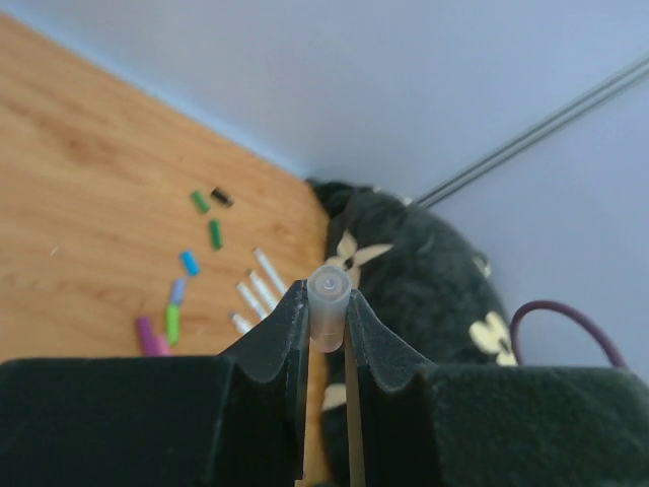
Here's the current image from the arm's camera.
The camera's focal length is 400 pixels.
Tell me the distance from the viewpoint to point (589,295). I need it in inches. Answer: ~28.1 in
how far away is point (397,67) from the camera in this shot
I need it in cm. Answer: ~65.6 cm
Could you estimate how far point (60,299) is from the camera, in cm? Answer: ~35.2 cm
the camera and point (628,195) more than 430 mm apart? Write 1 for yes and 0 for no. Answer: 1
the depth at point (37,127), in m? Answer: ~0.414 m
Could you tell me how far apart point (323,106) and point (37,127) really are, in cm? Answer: ~42.5 cm
